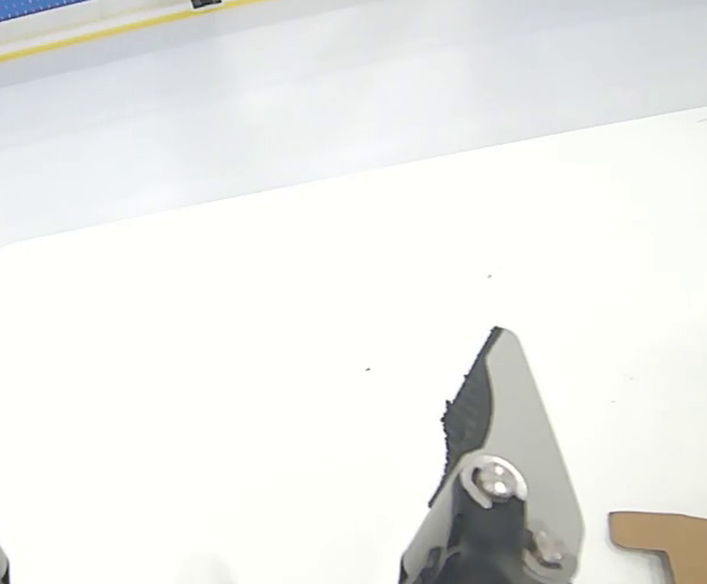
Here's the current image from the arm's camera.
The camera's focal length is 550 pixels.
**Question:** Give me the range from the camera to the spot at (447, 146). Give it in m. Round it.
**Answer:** roughly 1.72 m

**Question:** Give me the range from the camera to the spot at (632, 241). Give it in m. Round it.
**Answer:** roughly 0.42 m

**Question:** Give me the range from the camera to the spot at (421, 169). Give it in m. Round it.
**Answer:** roughly 0.48 m

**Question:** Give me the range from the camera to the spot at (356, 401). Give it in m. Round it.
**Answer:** roughly 0.32 m

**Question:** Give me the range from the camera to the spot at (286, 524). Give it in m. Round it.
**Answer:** roughly 0.27 m

